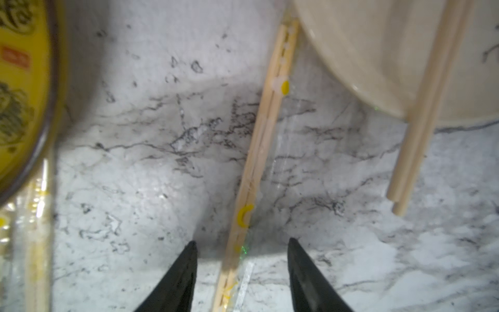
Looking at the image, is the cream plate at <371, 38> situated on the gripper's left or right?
Right.
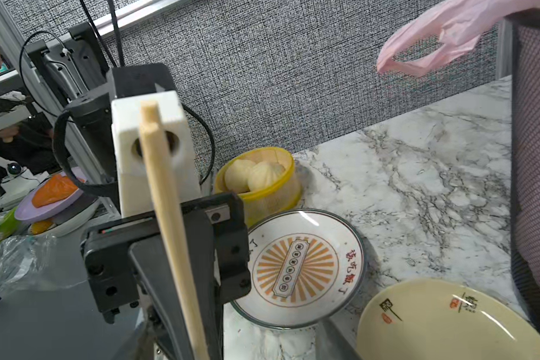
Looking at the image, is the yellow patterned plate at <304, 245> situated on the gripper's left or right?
Right.
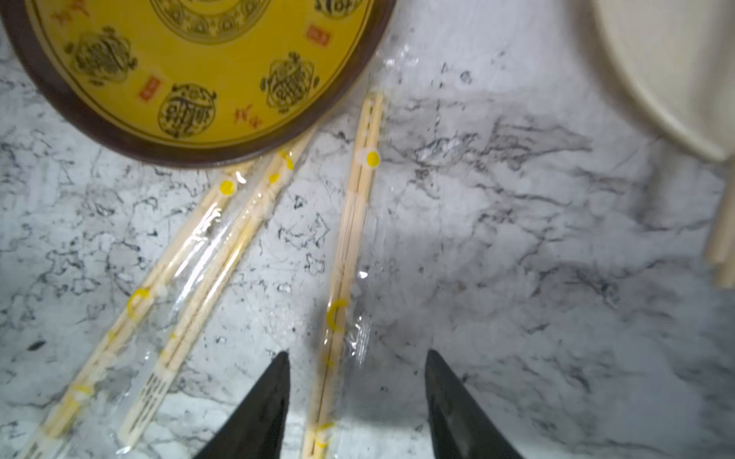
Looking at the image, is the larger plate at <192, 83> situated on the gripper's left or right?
Left.
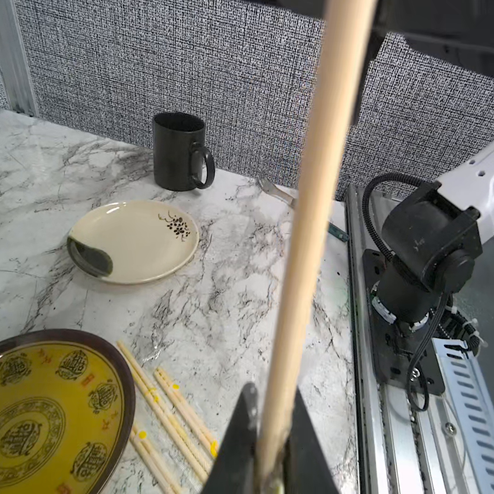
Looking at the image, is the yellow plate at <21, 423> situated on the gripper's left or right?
Left.
